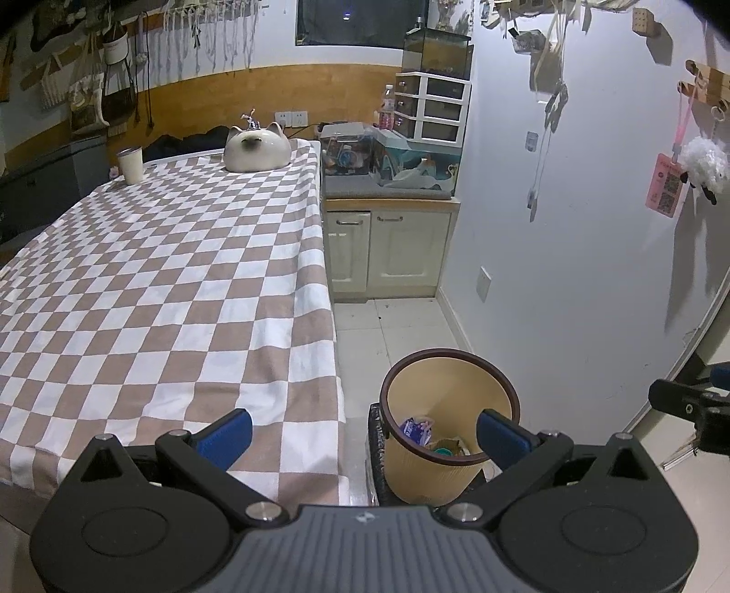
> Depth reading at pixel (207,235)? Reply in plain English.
In camera coordinates, pixel (207,235) has a depth of 46.4 cm.
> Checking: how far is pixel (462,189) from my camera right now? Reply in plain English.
The distance from the camera to pixel (462,189) comes out to 126.7 cm.
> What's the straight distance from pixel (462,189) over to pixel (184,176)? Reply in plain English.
Pixel (184,176) lies at a distance from pixel (462,189) of about 103.4 cm.
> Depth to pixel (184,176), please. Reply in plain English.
Pixel (184,176) appears at a camera distance of 72.5 cm.
